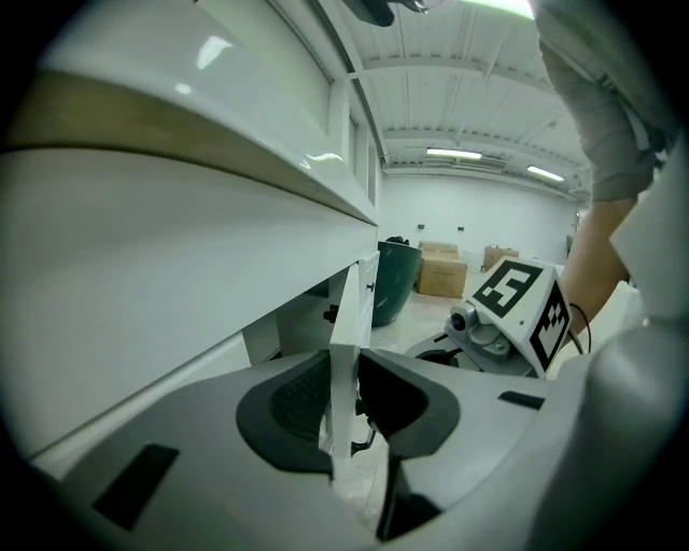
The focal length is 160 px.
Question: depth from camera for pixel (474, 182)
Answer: 3.55 m

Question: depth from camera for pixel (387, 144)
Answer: 2.99 m

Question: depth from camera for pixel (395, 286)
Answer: 1.02 m

